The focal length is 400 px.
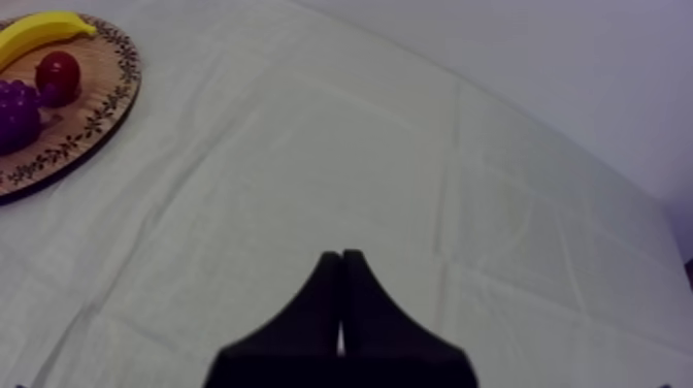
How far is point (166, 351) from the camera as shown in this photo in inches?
8.96

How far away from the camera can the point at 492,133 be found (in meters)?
0.528

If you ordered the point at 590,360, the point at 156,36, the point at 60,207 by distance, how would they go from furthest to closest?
the point at 156,36
the point at 590,360
the point at 60,207

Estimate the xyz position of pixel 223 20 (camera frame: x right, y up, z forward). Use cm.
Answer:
(-19.6, 25.5, 52.0)

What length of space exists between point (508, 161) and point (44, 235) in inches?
20.38

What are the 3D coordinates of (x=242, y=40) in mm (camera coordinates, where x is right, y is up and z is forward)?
(-155, 208, 494)

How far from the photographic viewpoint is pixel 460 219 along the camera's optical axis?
39.2cm

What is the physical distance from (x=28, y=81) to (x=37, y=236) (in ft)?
0.820

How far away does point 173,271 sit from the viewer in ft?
0.886

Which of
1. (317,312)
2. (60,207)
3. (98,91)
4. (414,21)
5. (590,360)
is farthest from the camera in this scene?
(414,21)

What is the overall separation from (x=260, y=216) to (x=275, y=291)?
0.235ft

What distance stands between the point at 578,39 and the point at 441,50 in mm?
217

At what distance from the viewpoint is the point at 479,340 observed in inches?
11.74

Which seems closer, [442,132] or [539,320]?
[539,320]

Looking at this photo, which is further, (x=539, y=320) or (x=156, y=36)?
(x=156, y=36)

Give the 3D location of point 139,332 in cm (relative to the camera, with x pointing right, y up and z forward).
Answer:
(-14.7, -9.2, 23.0)

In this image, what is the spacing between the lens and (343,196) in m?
0.365

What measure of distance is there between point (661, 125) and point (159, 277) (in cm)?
75.0

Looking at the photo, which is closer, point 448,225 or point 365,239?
point 365,239

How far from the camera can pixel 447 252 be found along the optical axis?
358 millimetres

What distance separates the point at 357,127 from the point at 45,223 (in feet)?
1.084

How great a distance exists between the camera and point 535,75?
562 millimetres

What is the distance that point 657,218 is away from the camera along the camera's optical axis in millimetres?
575
